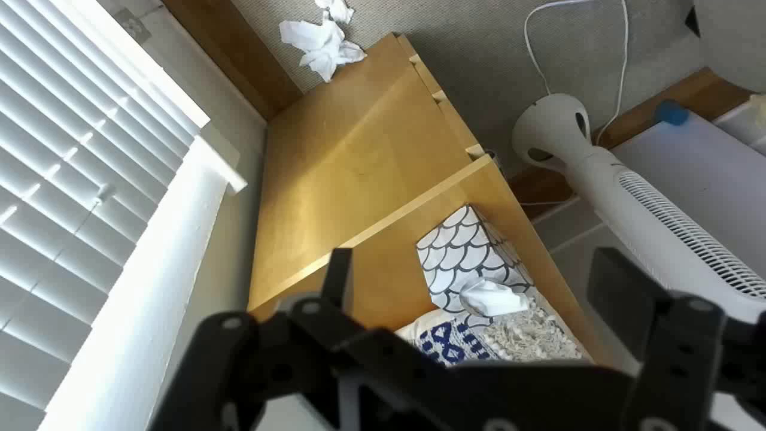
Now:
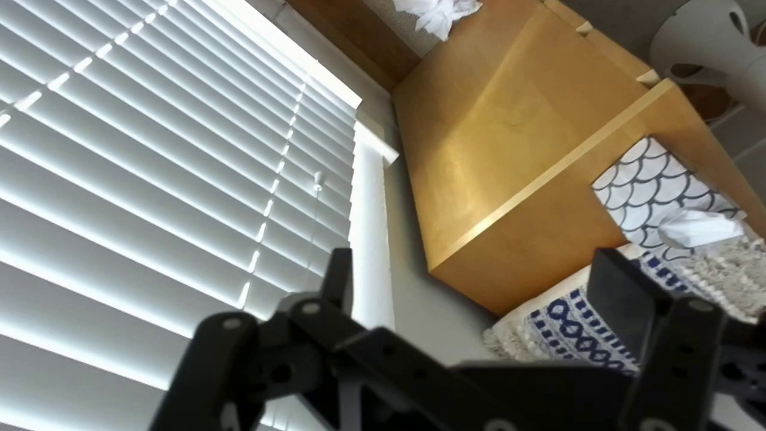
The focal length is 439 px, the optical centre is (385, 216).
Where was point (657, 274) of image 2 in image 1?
[463, 339]
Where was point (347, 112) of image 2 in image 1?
[186, 128]
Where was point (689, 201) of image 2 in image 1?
[486, 271]
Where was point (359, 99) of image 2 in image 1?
[206, 118]
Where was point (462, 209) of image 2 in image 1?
[295, 251]
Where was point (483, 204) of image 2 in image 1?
[315, 249]
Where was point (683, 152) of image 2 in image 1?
[498, 225]
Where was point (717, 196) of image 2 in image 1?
[511, 270]
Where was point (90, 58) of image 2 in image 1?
out of view
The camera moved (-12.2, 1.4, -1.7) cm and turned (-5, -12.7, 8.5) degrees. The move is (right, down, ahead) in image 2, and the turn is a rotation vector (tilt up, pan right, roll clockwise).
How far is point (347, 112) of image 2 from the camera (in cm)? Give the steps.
In image 1: (186, 128)
Lens distortion: small
Corrected for the turn = (186, 128) rotated by (5, 12.7, -8.5) degrees = (279, 117)
Parallax in x = 279 − 347 = -68 px
Pixels from centre = 279 − 385 = -106 px
Depth = (focal length × move right − pixels from centre × move ahead) ÷ parallax = (439 × (-12.2) − (-106) × (-1.7)) ÷ (-68) = (-5355.8 − 180.2) ÷ (-68) = -5536 ÷ (-68) = 81.4 cm
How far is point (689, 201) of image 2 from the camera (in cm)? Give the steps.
In image 1: (486, 271)
Lens distortion: small
Corrected for the turn = (486, 271) rotated by (5, 12.7, -8.5) degrees = (600, 211)
Parallax in x = 600 − 689 = -89 px
Pixels from centre = 600 − 385 = 215 px
Depth = (focal length × move right − pixels from centre × move ahead) ÷ parallax = (439 × (-12.2) − 215 × (-1.7)) ÷ (-89) = (-5355.8 − (-365.5)) ÷ (-89) = -4990.3 ÷ (-89) = 56.1 cm
